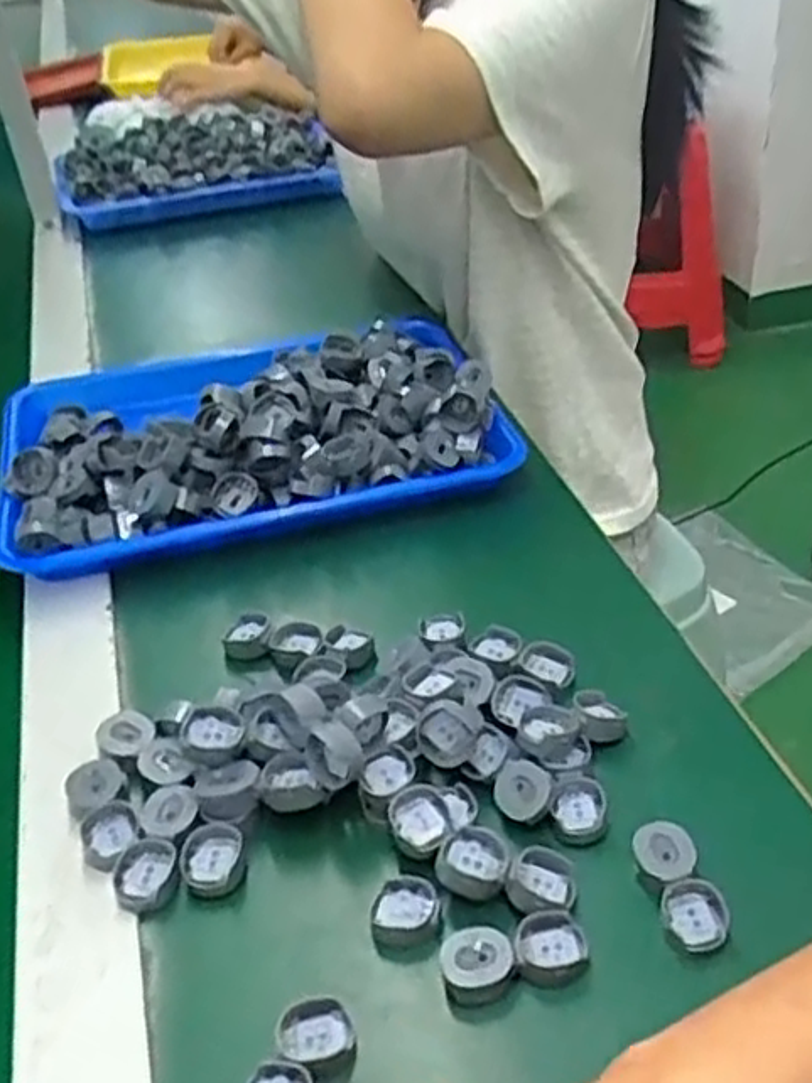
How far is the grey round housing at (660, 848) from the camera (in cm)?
45.2
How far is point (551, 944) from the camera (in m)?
0.415
